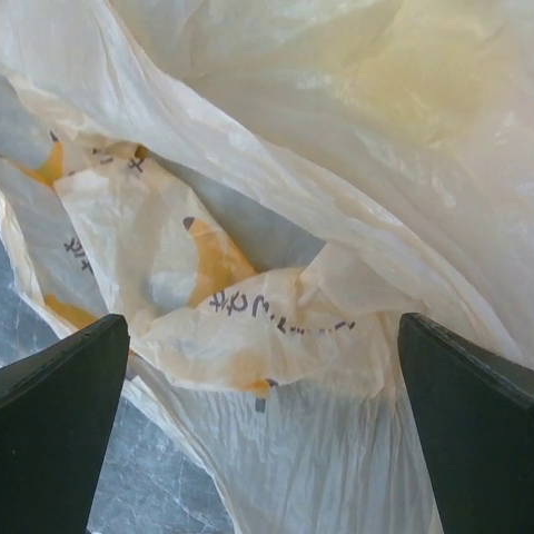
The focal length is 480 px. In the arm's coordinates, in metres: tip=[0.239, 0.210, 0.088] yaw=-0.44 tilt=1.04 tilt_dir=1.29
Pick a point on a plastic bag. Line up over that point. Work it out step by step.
Plastic bag: pixel (464, 136)
Going straight down, the gripper lands at: (284, 325)
Offset right in the picture ≈ 0.071 m
Offset up in the picture ≈ 0.078 m
Picture right, in the arm's axes = (cos(yaw), sin(yaw)) = (cos(-0.44), sin(-0.44)) = (0.905, -0.426)
Picture up, in the arm's axes = (-sin(yaw), cos(yaw)) = (0.426, 0.905)
Move = offset right × picture right + offset up × picture up = 0.071 × (0.905, -0.426) + 0.078 × (0.426, 0.905) = (0.097, 0.040) m
Goal = tip + move = (0.239, 0.210) + (0.097, 0.040) = (0.336, 0.250) m
Length of the move = √(0.097² + 0.040²) = 0.105 m
Already lined up (within 0.02 m)? 0.105 ≥ 0.02, so no
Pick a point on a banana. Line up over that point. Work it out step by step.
Banana: pixel (225, 267)
Going straight down, the gripper lands at: (284, 325)
Offset right in the picture ≈ -0.032 m
Offset up in the picture ≈ 0.026 m
Picture right, in the arm's axes = (cos(yaw), sin(yaw)) = (cos(-0.44), sin(-0.44)) = (0.905, -0.426)
Picture up, in the arm's axes = (-sin(yaw), cos(yaw)) = (0.426, 0.905)
Move = offset right × picture right + offset up × picture up = -0.032 × (0.905, -0.426) + 0.026 × (0.426, 0.905) = (-0.018, 0.037) m
Goal = tip + move = (0.239, 0.210) + (-0.018, 0.037) = (0.221, 0.247) m
Length of the move = √((-0.018)² + 0.037²) = 0.041 m
Already lined up (within 0.02 m)? 0.041 ≥ 0.02, so no
